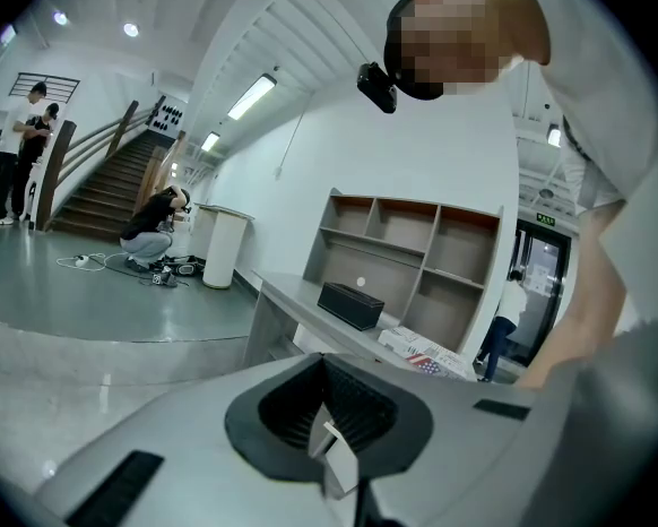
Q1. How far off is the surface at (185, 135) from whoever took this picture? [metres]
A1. 2.88 m

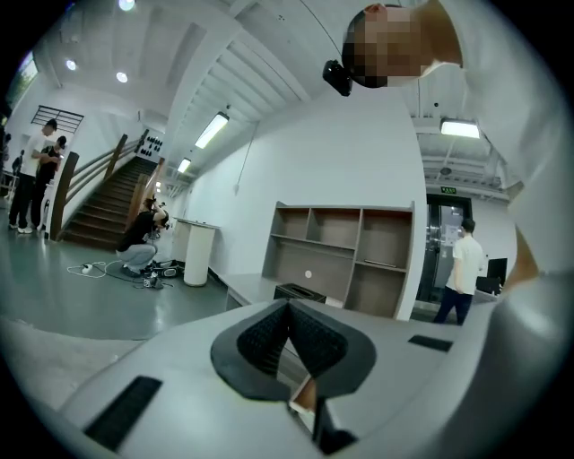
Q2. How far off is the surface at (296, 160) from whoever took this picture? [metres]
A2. 1.20 m

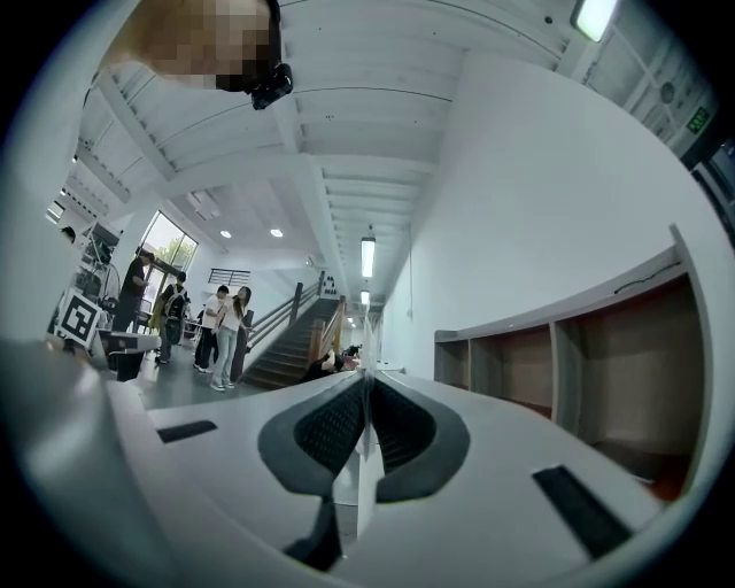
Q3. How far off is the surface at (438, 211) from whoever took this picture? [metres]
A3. 1.26 m

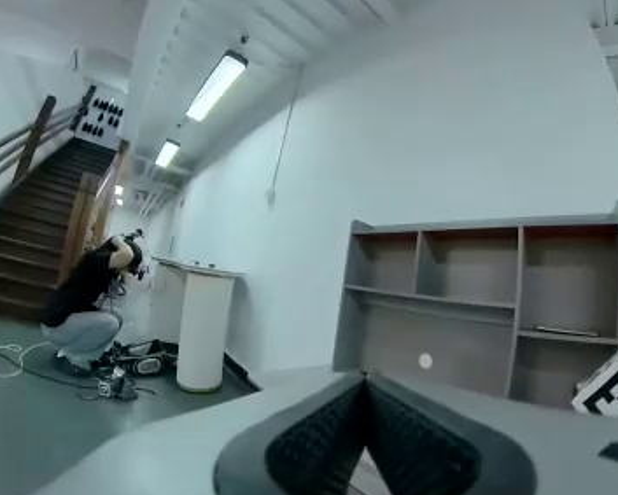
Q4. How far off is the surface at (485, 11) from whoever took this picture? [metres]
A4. 0.80 m

